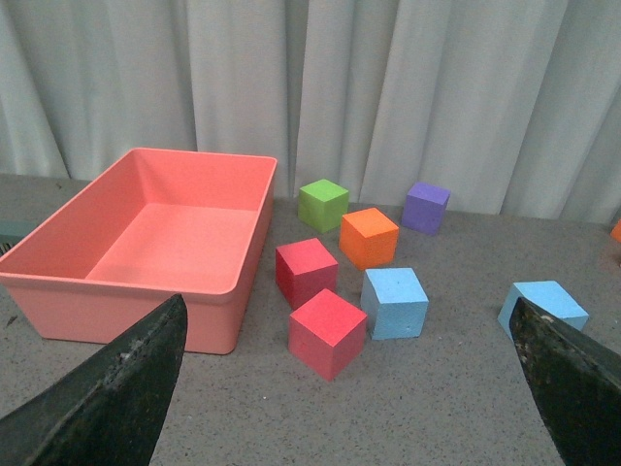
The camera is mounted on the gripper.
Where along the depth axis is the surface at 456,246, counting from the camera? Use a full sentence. Measured from the camera, the surface at 456,246 is 64 cm away.
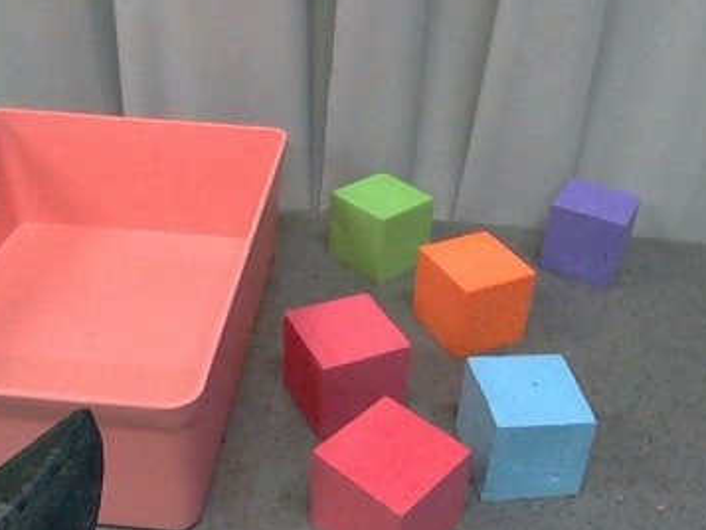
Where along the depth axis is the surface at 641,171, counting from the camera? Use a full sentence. Measured from the camera, the surface at 641,171 is 70 cm away.
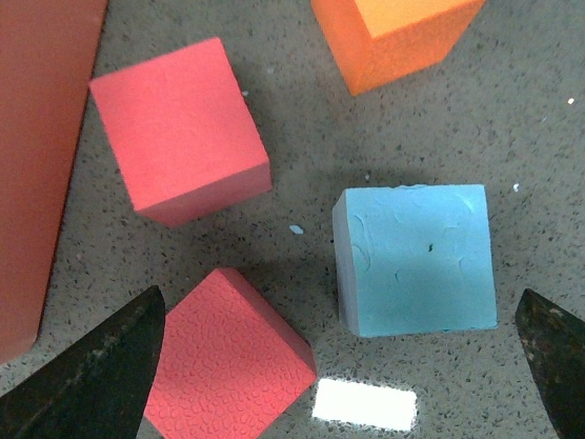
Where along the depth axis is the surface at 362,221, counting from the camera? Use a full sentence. Measured from the camera, the surface at 362,221 is 17 cm away.
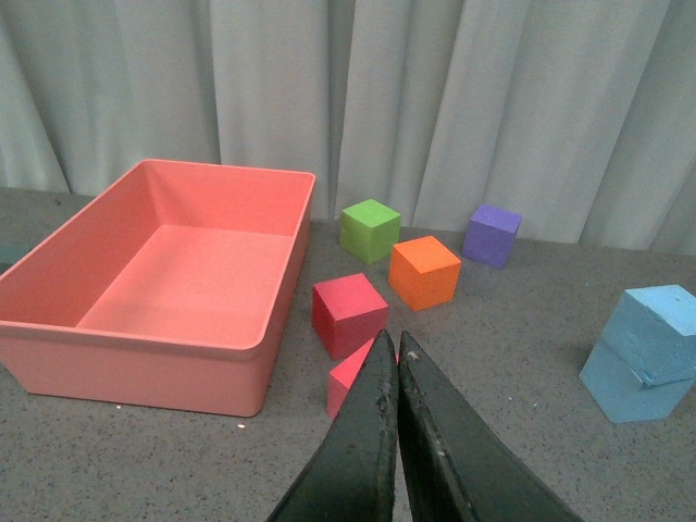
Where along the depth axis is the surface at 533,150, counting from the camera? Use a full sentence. Measured from the camera, the surface at 533,150 is 61 cm away.
